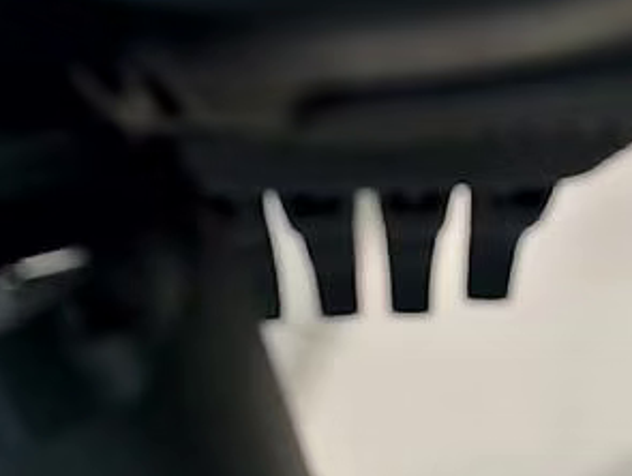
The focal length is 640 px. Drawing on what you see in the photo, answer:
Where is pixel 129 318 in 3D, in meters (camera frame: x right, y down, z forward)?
(-0.019, 0.009, 0.070)

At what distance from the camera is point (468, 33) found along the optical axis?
56 millimetres

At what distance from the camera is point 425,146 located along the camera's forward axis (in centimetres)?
7.1

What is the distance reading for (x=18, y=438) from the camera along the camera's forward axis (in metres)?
0.067

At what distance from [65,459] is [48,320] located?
0.015 m

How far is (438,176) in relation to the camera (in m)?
0.077

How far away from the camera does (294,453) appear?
91 mm

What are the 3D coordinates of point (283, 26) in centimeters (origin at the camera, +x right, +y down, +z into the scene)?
(-0.2, -1.7, 5.7)

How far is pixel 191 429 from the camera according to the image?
0.075 meters

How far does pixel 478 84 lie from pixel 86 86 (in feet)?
0.115

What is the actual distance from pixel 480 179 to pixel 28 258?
5.1 cm

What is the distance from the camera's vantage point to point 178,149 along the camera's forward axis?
70mm

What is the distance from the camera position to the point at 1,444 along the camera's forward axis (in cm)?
6.7

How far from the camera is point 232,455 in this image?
0.260 feet

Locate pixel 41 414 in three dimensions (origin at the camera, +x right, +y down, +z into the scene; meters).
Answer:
(-0.027, 0.018, 0.067)
